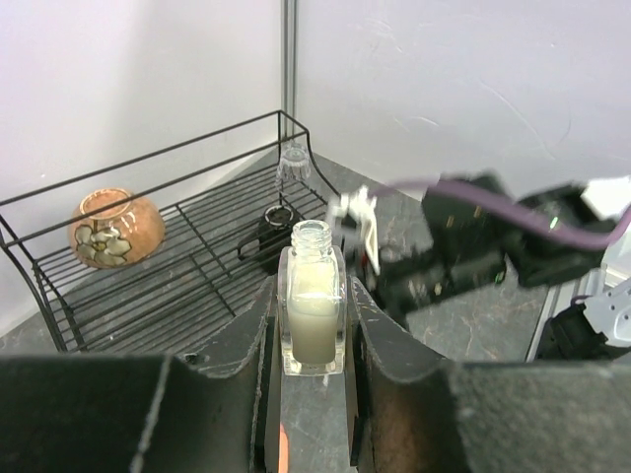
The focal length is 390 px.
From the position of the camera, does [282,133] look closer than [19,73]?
No

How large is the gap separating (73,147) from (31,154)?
60 millimetres

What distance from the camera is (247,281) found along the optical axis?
27.81 inches

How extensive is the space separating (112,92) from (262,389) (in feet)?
2.21

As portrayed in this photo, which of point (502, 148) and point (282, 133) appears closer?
point (502, 148)

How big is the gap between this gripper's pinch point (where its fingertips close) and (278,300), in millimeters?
33

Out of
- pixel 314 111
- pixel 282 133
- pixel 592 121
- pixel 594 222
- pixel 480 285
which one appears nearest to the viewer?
pixel 594 222

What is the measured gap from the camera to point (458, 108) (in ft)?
2.55

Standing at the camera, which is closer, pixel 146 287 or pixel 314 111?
pixel 146 287

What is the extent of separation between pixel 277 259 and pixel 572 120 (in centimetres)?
57.6

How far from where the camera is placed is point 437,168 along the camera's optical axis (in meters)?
0.89

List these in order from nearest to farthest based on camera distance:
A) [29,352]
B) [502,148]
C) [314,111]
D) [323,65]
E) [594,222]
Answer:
[594,222]
[29,352]
[502,148]
[323,65]
[314,111]

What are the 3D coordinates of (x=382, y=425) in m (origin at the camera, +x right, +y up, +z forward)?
(0.010, -0.031, 0.064)

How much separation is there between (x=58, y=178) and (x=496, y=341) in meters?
0.77

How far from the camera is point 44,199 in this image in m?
0.60

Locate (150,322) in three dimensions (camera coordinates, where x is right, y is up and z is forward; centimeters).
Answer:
(-28.2, -14.0, 63.4)

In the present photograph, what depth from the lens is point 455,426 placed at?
0.133 ft

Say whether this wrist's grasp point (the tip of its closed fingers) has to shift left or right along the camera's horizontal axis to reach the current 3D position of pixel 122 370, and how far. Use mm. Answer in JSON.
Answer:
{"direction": "left", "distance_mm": 16}

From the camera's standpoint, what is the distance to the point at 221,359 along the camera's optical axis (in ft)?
0.25

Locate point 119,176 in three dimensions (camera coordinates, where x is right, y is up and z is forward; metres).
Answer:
(-0.364, 0.111, 0.693)

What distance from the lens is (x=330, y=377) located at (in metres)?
0.60

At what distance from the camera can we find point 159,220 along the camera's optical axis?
574 millimetres

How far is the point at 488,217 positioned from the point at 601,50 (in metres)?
0.51

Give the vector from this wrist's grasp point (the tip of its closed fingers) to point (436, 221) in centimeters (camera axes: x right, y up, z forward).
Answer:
(9.3, 3.2, 15.9)

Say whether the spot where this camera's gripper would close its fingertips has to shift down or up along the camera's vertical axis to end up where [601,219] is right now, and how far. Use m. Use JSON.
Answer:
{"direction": "up", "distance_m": 0.034}

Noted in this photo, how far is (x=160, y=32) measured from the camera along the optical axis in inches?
24.93

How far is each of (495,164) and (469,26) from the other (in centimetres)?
27.1
